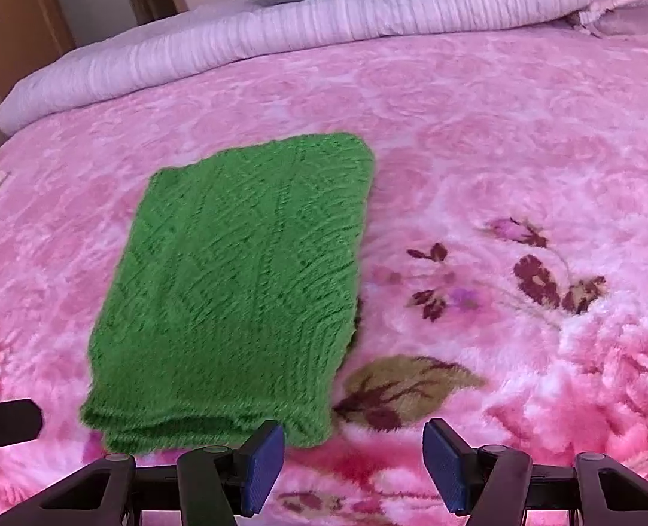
Comparing the spot at pixel (610, 366) and the spot at pixel (222, 257), the more distant object is the spot at pixel (222, 257).
The direct distance between the spot at pixel (423, 25) and the spot at pixel (610, 366) works out to 79.2 cm.
Checking the spot at pixel (163, 448) against the spot at pixel (38, 7), the farther from the camera turns out to be the spot at pixel (38, 7).
